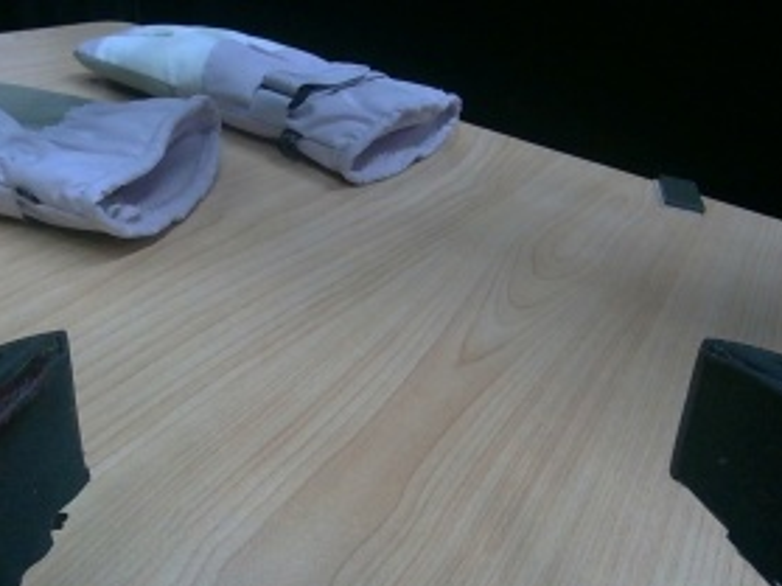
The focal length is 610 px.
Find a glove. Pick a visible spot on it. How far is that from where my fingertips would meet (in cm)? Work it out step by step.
Where the fingertips would meet: pixel (371, 377), depth ≈ 11.4 cm
Glove: pixel (365, 121), depth ≈ 30.7 cm
Forward = object depth - fingertip depth = 30.7 - 11.4 = 19.3 cm
Right of the fingertips ≈ 1.4 cm
Down from the fingertips ≈ -11.6 cm
Total distance = sqrt(forward^2 + right^2 + down^2) = sqrt(19.3^2 + 1.4^2 + (-11.6)^2) = 22.6 cm
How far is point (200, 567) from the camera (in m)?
0.138
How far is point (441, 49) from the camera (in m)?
0.453
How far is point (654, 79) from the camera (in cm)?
37.7
